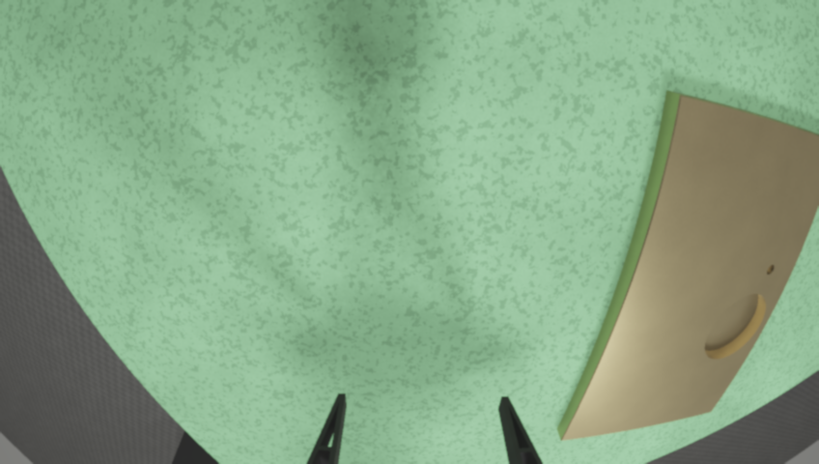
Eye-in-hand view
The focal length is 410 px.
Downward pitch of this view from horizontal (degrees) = 62
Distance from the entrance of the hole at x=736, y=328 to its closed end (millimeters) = 7
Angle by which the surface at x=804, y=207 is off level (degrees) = 0
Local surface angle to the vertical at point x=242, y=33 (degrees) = 90
